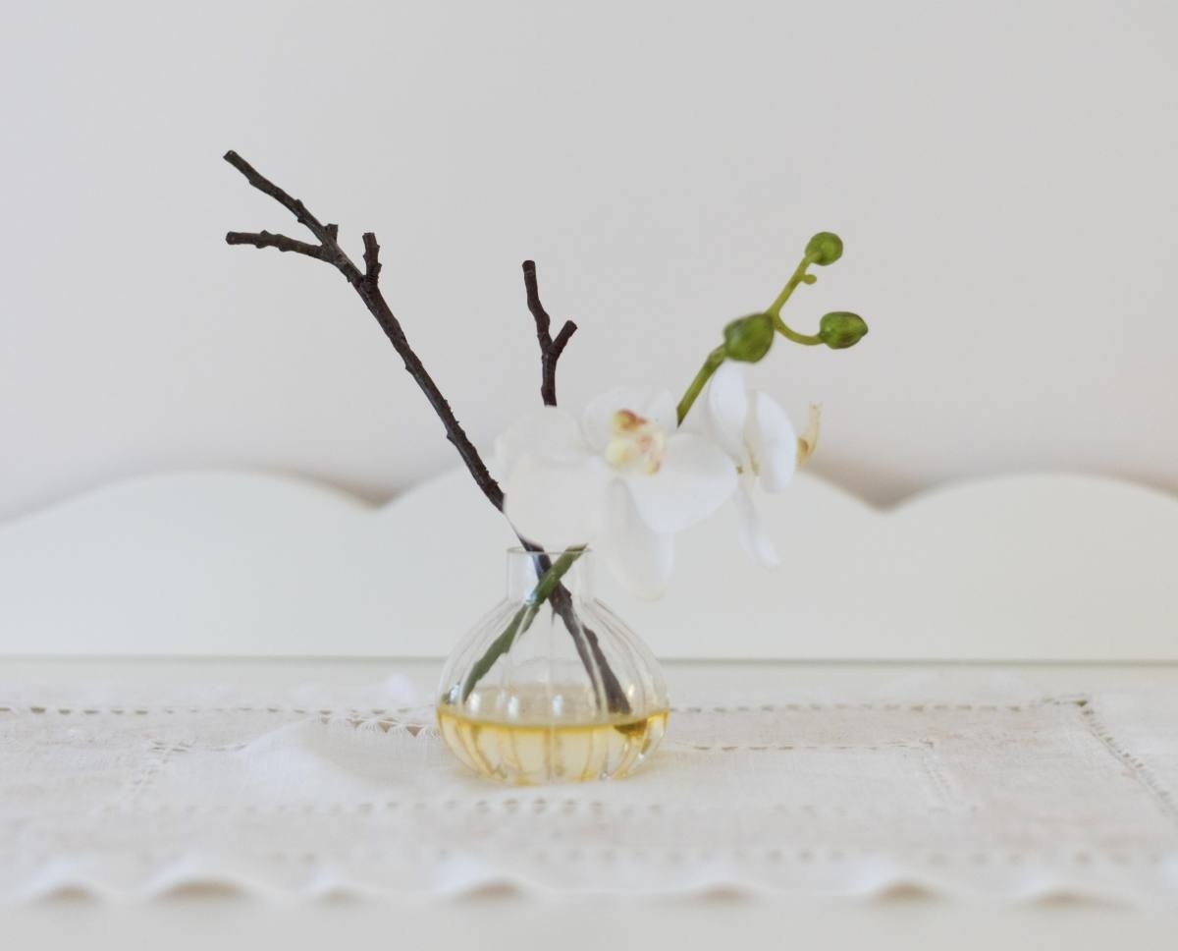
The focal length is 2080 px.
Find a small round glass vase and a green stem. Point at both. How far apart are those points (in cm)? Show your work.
Small round glass vase: pixel (553, 683), depth ≈ 79.9 cm
Green stem: pixel (522, 618), depth ≈ 81.1 cm
Difference across the image ≈ 2.7 cm
Depth difference = 81.1 − 79.9 = 1.2 cm
Total distance = √(difference across the image² + depth difference²) = √(2.7² + 1.2²) = 3.0 cm
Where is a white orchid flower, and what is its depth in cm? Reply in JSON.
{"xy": [613, 482], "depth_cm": 76.9}
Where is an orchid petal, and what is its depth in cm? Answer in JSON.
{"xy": [634, 547], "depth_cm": 77.5}
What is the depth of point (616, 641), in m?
0.815
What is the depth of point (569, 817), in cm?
75.7
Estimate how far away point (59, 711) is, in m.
0.926
